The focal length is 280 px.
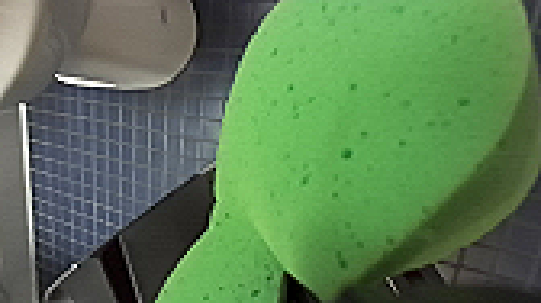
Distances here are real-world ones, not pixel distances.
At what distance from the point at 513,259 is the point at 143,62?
78.7 centimetres

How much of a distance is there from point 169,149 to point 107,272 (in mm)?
313

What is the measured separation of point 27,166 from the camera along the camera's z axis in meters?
0.954

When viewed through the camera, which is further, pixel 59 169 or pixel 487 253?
pixel 59 169

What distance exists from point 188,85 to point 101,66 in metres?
0.187

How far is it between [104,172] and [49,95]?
12.01 inches

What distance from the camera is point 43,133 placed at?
2.948 ft

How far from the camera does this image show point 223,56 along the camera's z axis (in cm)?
60.9

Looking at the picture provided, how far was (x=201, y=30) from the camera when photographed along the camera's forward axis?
24.42 inches

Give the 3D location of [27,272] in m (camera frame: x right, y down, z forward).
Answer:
(-0.867, 0.436, 1.027)

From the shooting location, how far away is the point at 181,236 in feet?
1.409

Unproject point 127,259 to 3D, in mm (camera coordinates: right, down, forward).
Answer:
(-245, 190, 505)

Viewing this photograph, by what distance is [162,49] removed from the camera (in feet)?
1.879

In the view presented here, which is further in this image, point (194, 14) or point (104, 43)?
point (194, 14)

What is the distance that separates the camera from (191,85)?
652mm

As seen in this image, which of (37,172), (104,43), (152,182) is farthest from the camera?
(37,172)

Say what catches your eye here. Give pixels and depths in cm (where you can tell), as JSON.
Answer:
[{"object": "bright green sponge", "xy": [371, 140]}, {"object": "blue tiled floor", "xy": [98, 162], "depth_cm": 82.0}, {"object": "toilet", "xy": [130, 40], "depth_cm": 50.1}]

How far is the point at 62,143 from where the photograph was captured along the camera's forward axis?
2.850ft
